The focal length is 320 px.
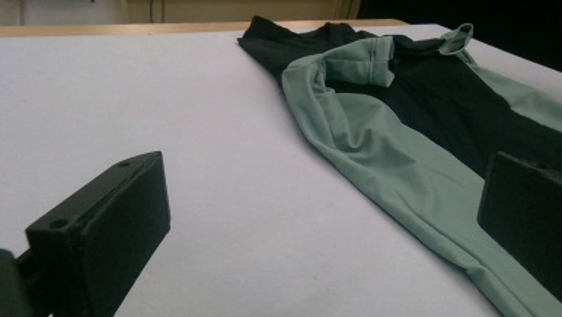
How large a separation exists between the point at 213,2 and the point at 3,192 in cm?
157.2

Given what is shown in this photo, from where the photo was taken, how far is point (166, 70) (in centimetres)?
30.4

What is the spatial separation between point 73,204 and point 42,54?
30.4 centimetres

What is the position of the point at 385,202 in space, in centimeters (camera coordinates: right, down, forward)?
(6.5, 2.7, 19.4)

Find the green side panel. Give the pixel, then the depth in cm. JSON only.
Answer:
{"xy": [389, 163], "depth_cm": 21.4}

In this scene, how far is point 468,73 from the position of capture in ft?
1.148

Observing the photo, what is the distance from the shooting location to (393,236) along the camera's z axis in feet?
0.594

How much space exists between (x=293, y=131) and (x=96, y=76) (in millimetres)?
177

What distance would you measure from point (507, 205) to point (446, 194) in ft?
0.418

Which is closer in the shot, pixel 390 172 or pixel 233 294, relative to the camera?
pixel 233 294

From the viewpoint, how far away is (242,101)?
279 millimetres

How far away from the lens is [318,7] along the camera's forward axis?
180.4cm

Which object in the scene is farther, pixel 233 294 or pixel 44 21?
pixel 44 21

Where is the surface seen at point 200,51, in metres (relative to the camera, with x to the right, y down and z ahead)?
(-0.090, -0.119, 0.353)

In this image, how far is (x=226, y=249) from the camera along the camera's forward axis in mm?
159

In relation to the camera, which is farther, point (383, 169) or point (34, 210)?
point (383, 169)

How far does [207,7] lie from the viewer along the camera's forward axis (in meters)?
1.523

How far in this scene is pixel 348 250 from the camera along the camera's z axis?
16.9cm
